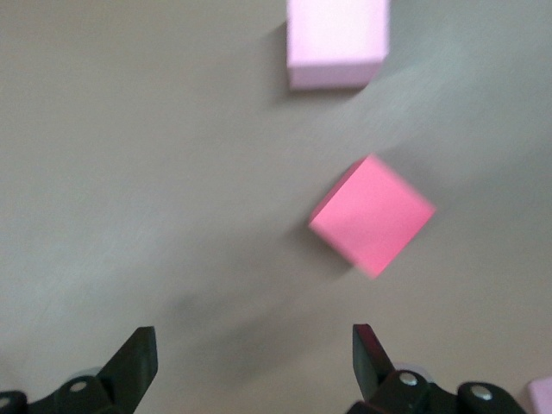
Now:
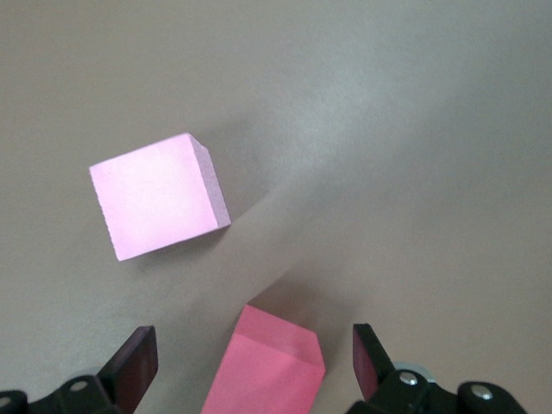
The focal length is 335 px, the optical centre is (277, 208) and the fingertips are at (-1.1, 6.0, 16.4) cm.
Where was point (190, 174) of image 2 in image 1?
[375, 3]
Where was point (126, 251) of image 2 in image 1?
[301, 52]
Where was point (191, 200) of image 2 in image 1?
[369, 26]
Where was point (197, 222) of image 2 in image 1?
[367, 49]
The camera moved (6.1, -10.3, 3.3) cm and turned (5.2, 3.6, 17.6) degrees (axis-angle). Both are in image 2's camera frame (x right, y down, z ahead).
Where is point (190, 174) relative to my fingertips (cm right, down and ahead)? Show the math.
Match in image 1: (375, 3)
Lens distortion: small
With the camera's turn undone = (375, 3) rotated by (-5.2, -3.6, -17.6) degrees = (291, 29)
Disparity in y = 29 − 174 = -145 px
Pixels from centre = 29 − 208 = -179 px
Depth = (focal length × move down − pixels from centre × move ahead) / disparity = (335 × (-10.3) − (-179) × 3.3) / (-145) = (-3450.5 − (-590.7)) / (-145) = -2859.8 / (-145) = 19.7 cm
Right of the camera = (x − centre x) × depth / focal length = (190 − 277) × 19.7 / 335 = -5.1 cm
Down from the camera = (y − centre y) × depth / focal length = (174 − 208) × 19.7 / 335 = -2.0 cm
Offset = (right, down, depth) − fingertips = (-5.1, -2.0, 19.7) − (-1.1, 6.0, 16.4) = (-4.0, -8.0, 3.3) cm
Between the fingers? no
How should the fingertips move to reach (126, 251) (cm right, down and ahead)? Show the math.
Match in image 1: (301, 52)
Lens distortion: small
With the camera's turn undone = (301, 52) rotated by (-5.2, -3.6, -17.6) degrees = (238, 90)
Disparity in y = 90 − 251 = -161 px
Pixels from centre = 90 − 208 = -118 px
Depth = (focal length × move down − pixels from centre × move ahead) / disparity = (335 × (-10.3) − (-118) × 3.3) / (-161) = (-3450.5 − (-389.4)) / (-161) = -3061.1 / (-161) = 19.0 cm
Right of the camera = (x − centre x) × depth / focal length = (126 − 277) × 19.0 / 335 = -8.6 cm
Down from the camera = (y − centre y) × depth / focal length = (251 − 208) × 19.0 / 335 = 2.4 cm
Offset = (right, down, depth) − fingertips = (-8.6, 2.4, 19.0) − (-1.1, 6.0, 16.4) = (-7.5, -3.6, 2.6) cm
Between the fingers? no
